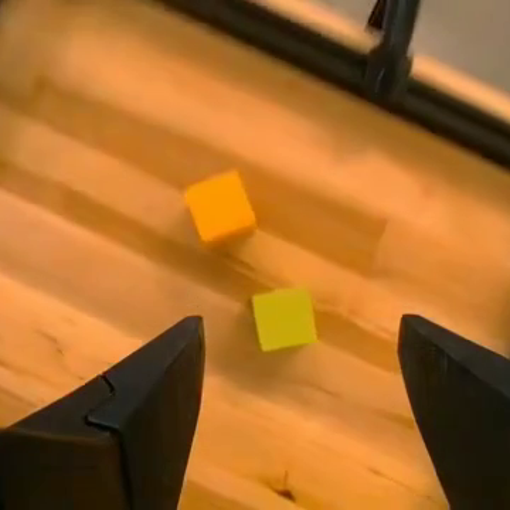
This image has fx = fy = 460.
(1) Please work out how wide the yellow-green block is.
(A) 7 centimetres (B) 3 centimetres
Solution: B
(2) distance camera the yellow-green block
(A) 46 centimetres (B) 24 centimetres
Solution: B
